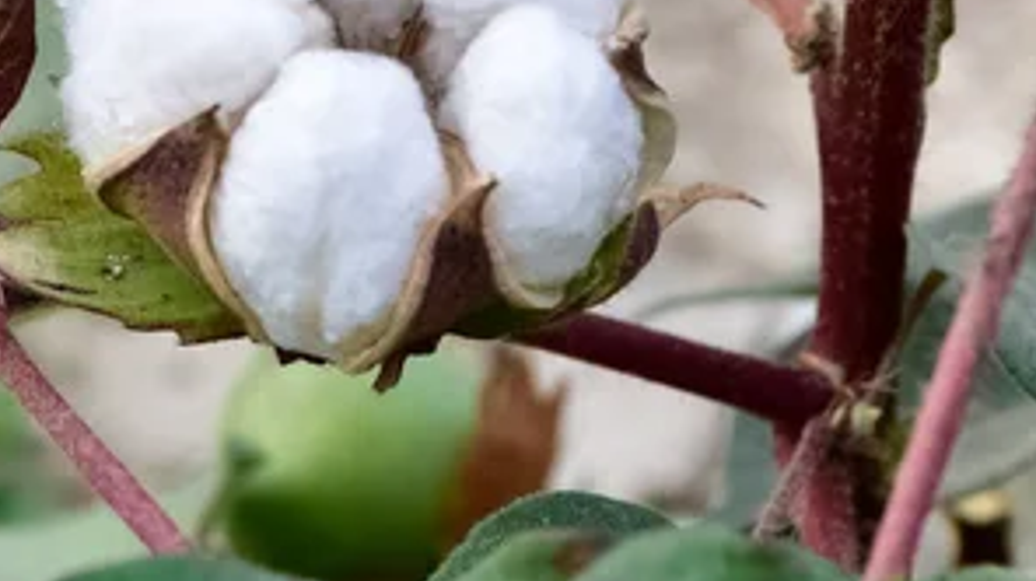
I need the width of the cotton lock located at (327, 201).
2.0cm.
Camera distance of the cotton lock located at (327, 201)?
37.3cm.
